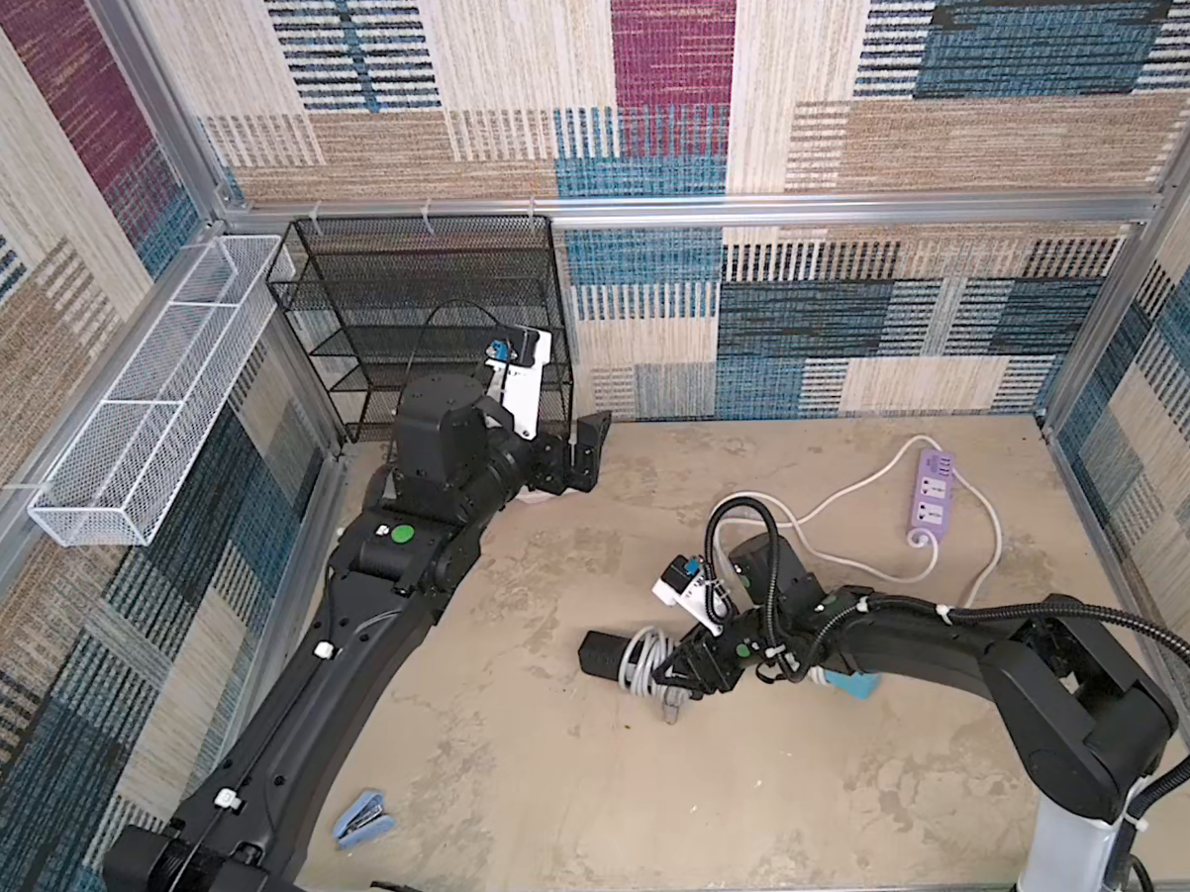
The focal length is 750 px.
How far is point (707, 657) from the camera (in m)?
0.80
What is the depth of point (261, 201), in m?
0.95
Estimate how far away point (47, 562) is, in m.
0.69
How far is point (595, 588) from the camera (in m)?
1.05
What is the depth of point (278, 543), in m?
1.11
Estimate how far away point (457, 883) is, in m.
0.81
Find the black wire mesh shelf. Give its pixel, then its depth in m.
(384, 309), 1.102 m
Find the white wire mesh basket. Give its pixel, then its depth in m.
(122, 475), 0.720 m
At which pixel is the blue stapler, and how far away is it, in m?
(367, 820), 0.821 m
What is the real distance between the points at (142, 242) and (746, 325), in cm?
76.3
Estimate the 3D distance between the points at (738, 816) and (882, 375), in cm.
71.8
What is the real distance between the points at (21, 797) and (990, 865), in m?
0.94
